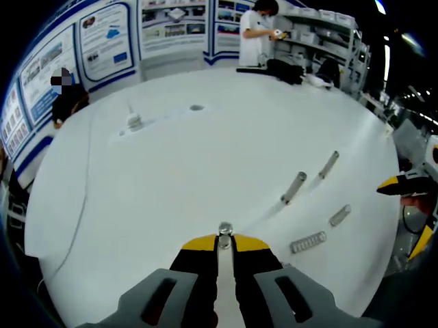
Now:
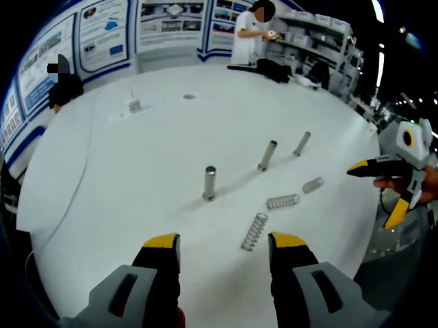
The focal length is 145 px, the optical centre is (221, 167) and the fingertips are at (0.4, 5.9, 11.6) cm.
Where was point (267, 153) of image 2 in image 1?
[294, 186]
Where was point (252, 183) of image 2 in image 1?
[273, 220]
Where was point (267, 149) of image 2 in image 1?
[294, 183]
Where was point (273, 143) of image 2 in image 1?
[301, 175]
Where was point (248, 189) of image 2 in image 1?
[269, 230]
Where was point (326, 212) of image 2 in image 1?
[352, 245]
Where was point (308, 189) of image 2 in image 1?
[335, 222]
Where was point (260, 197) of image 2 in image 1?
[282, 240]
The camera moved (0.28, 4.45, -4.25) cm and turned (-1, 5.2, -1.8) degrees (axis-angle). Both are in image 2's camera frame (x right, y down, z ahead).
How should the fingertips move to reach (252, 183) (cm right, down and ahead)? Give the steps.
Same point in image 1: (273, 220)
Lens distortion: too large to triangulate
Estimated depth ≈ 21.8 cm
Right of the camera = (x − centre x) × depth / focal length = (252 − 221) × 21.8 / 145 = 4.7 cm
Down from the camera = (y − centre y) × depth / focal length = (183 − 167) × 21.8 / 145 = 2.4 cm
Offset = (right, down, depth) − fingertips = (4.7, 2.4, 21.8) − (0.4, 5.9, 11.6) = (4.3, -3.5, 10.2) cm
Between the fingers? no
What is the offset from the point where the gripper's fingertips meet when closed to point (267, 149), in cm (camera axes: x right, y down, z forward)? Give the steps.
Same point in image 1: (294, 183)
Lens distortion: small
With the camera's turn undone = (294, 183) rotated by (1, -5.2, 1.8) degrees = (278, 182)
Parallax in y = 182 − 149 = 33 px
Pixels from centre = 182 − 167 = 15 px
Depth = (focal length × move down − pixels from centre × move ahead) / parallax = (145 × 4.45 − 15 × (-4.25)) / 33 = (645.25 − (-63.75)) / 33 = 709 / 33 = 21.5 cm
Right of the camera ≈ 7.1 cm
Down from the camera ≈ -2.7 cm
Offset = (right, down, depth) − fingertips = (7.1, -2.7, 21.5) − (0.4, 5.9, 11.6) = (6.7, -8.6, 9.9) cm
Between the fingers? no
